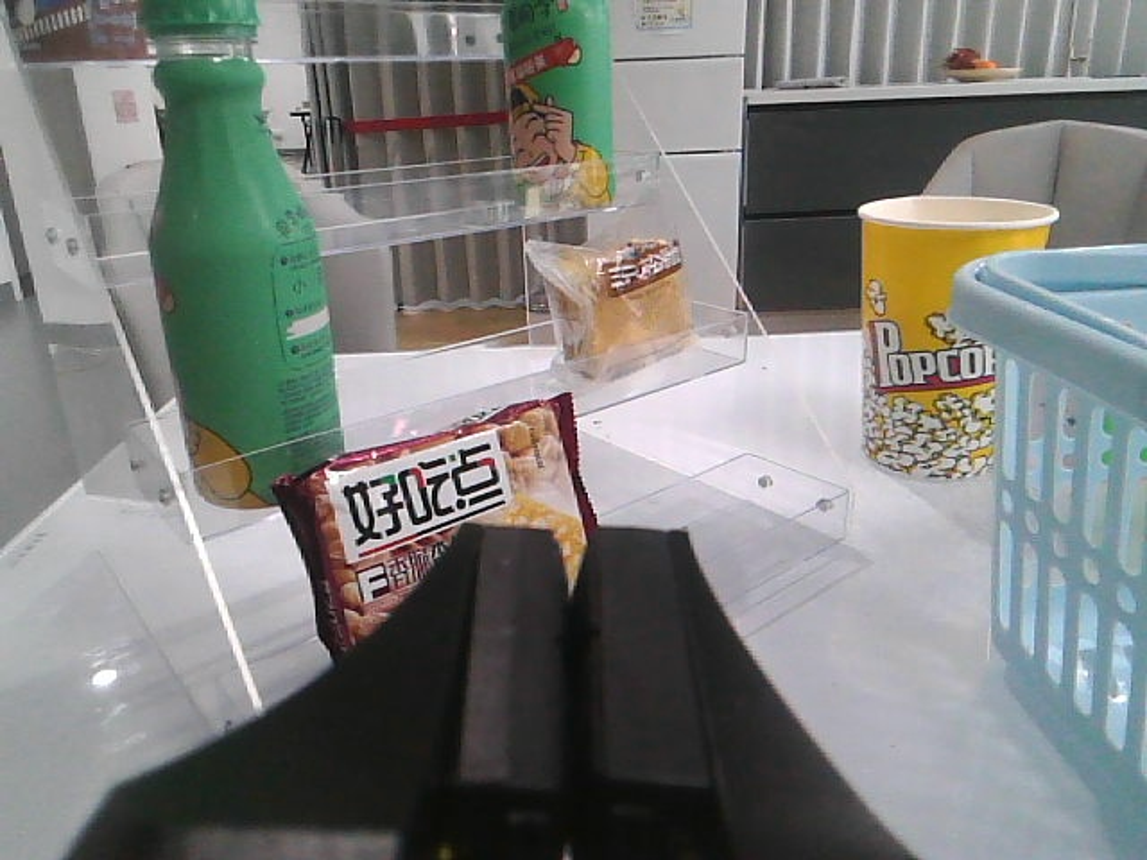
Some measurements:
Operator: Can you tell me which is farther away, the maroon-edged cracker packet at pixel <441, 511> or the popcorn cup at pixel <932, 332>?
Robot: For the maroon-edged cracker packet at pixel <441, 511> versus the popcorn cup at pixel <932, 332>, the deeper object is the popcorn cup.
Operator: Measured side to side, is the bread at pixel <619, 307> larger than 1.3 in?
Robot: Yes.
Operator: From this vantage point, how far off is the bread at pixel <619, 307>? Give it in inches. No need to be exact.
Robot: From the viewpoint of this photo, the bread at pixel <619, 307> is 19 in away.
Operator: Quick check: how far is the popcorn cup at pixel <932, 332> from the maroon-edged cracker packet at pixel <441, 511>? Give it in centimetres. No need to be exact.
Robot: Taking depth into account, the popcorn cup at pixel <932, 332> and the maroon-edged cracker packet at pixel <441, 511> are 35 cm apart.
